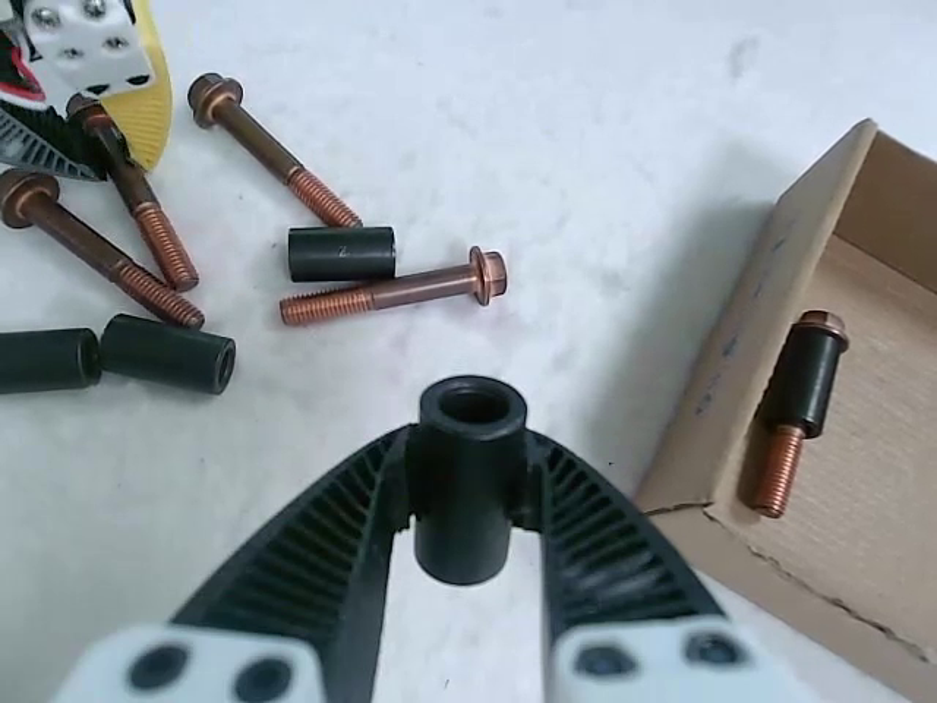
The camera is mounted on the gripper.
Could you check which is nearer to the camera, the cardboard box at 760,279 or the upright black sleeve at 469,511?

The upright black sleeve.

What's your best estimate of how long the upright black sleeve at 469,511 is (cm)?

It measures roughly 4.2 cm.

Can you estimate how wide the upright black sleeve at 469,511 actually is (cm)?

Around 2.2 cm, I'd say.

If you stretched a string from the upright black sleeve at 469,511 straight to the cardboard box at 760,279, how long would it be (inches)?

Somewhere around 5.8 in.

